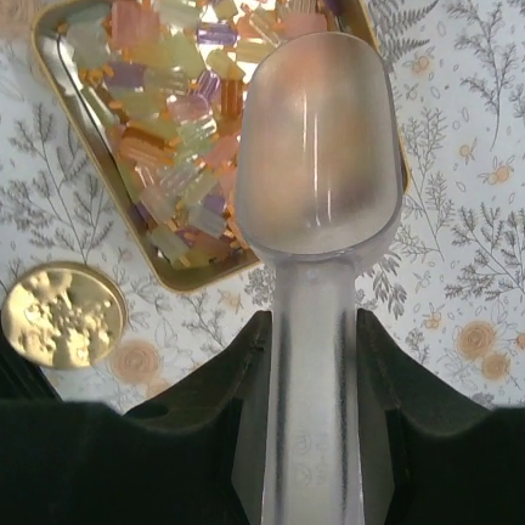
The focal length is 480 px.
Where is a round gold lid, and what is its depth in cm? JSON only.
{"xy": [65, 312], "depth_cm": 34.5}
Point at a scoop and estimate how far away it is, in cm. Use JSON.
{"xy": [317, 182], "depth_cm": 14.9}
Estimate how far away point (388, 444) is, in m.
0.061
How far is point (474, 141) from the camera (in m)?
0.388
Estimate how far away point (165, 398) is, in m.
0.078
